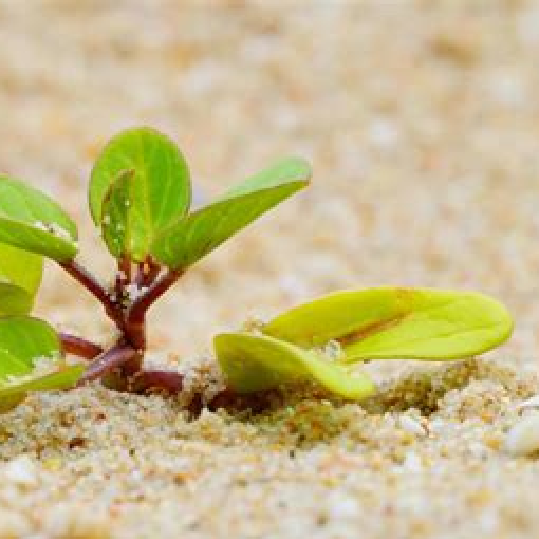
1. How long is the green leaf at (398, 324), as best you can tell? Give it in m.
0.038
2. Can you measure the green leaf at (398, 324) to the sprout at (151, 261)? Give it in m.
0.039
